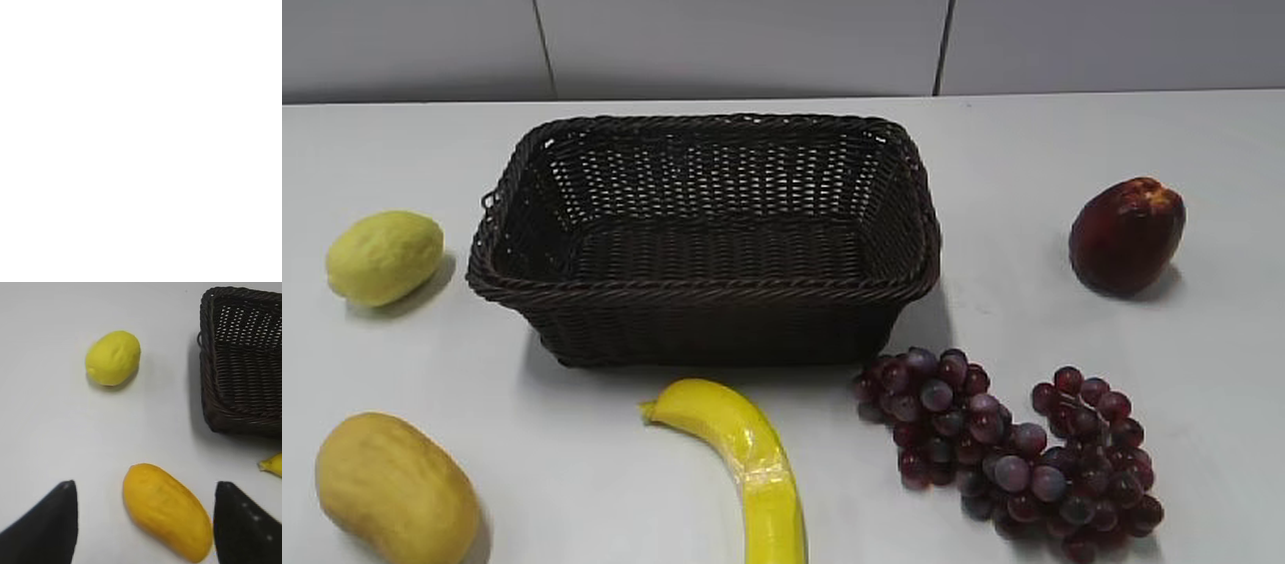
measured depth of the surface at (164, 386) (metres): 0.459
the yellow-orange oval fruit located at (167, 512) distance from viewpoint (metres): 0.340
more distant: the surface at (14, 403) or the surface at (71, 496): surface at (14, 403)
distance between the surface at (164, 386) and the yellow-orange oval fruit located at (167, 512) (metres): 0.186
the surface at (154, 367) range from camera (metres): 0.470
